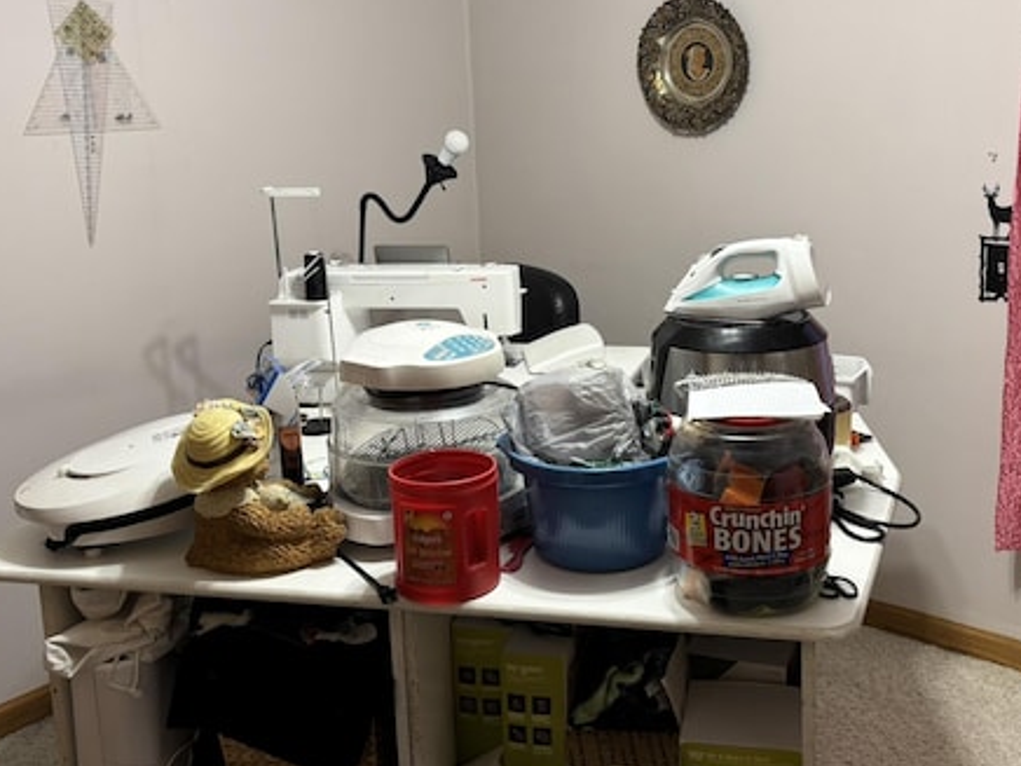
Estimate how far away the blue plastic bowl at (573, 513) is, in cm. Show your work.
Edge pixels: (506, 460), (667, 461)
Physical size parallel to the image plane ~ 23.5 cm
Apparent size = sqrt((667 - 506)**2 + (461 - 460)**2) = 161 px
Focal length ~ 1140 px
Distance = focal length * physical size / apparent size = 1140 * 23.5 / 161 = 166.4 cm
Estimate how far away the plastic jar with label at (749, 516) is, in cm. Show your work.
Edge pixels: (749, 420), (749, 615)
Physical size parallel to the image plane ~ 26.0 cm
Apparent size = 615 - 420 = 195 px
Distance = focal length * physical size / apparent size = 1140 * 26.0 / 195 = 152.0 cm
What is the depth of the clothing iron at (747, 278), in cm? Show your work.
Edge pixels: (664, 308), (827, 288)
Physical size parallel to the image plane ~ 29.6 cm
Apparent size = sqrt((827 - 664)**2 + (308 - 288)**2) = 164 px
Distance = focal length * physical size / apparent size = 1140 * 29.6 / 164 = 205.8 cm
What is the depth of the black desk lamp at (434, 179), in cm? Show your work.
Edge pixels: (356, 237), (469, 137)
Physical size parallel to the image plane ~ 34.7 cm
Apparent size = sqrt((469 - 356)**2 + (237 - 137)**2) = 151 px
Distance = focal length * physical size / apparent size = 1140 * 34.7 / 151 = 262.0 cm
